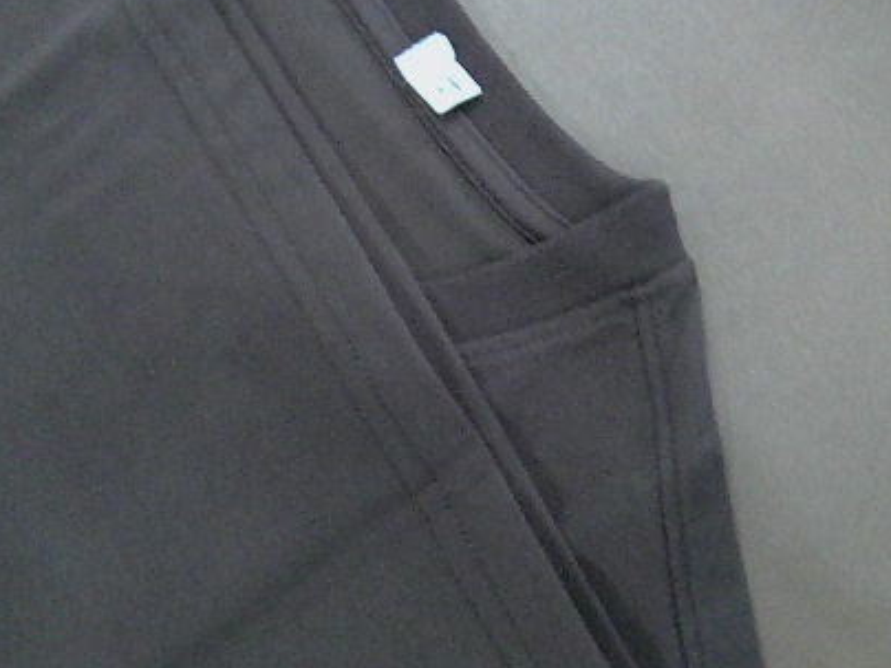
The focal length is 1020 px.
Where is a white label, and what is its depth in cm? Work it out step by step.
Position in the image: (426, 62)
Edge pixels: (415, 42), (457, 105)
Size in pixels = sqrt((457 - 415)^2 + (105 - 42)^2) = 76 px
True size ≈ 1.9 cm
Depth = focal length * true size / size in pixels = 1020 * 1.9 / 76 = 25.5 cm
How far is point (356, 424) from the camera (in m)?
0.233
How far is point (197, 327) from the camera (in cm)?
24.4
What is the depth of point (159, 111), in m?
0.254
